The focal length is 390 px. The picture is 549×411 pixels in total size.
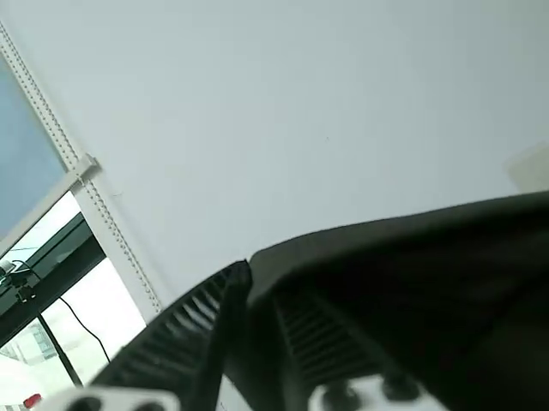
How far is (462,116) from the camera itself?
0.57 meters

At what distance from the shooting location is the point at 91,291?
0.97 meters

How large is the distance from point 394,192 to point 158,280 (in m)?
0.45

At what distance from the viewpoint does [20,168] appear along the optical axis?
1031 mm

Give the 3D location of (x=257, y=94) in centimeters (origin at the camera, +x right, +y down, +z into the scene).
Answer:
(-2.6, -19.3, 66.9)

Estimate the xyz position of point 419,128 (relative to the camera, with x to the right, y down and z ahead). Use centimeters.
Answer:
(22.2, -11.8, 59.1)

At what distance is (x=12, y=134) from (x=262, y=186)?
777 mm

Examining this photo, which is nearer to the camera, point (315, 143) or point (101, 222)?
point (315, 143)

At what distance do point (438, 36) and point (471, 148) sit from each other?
17.7 cm

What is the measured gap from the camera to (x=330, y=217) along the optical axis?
62.8 centimetres

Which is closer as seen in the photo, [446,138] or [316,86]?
[446,138]

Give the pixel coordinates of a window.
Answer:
(35,258)

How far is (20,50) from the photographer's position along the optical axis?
0.83 m

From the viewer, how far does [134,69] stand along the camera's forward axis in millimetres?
742

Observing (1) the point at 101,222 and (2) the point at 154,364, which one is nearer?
(2) the point at 154,364

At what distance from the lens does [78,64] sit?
2.562 feet

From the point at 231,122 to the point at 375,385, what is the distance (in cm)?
64.1

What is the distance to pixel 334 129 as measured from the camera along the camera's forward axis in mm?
629

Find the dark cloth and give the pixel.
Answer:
(412, 282)
